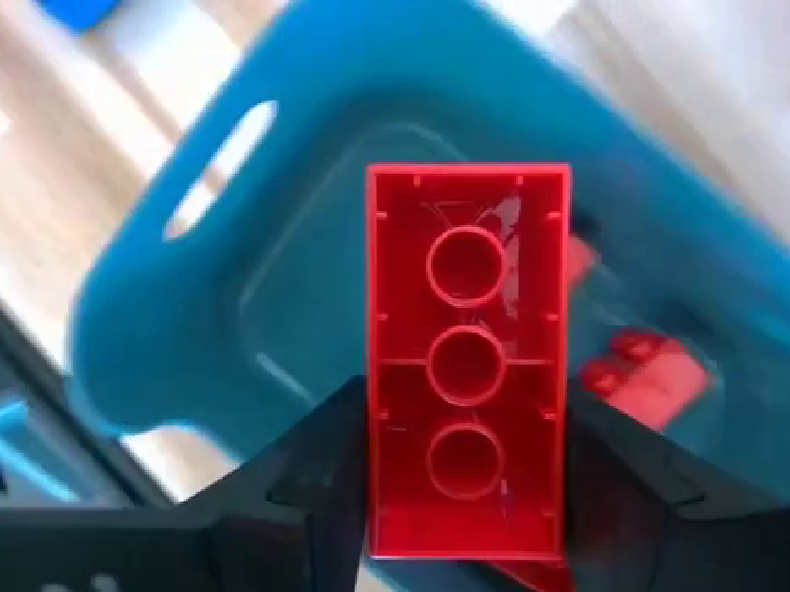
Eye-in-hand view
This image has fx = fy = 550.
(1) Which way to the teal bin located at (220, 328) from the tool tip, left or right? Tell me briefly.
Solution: The teal bin located at (220, 328)? left.
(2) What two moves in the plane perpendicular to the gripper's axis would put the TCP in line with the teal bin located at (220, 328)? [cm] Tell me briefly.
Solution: Move 7.8 centimetres to the left and 2.3 centimetres down.
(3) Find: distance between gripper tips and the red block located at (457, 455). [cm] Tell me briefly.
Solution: The red block located at (457, 455) is 1.9 centimetres away.
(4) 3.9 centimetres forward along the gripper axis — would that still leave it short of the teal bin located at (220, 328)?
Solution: Yes
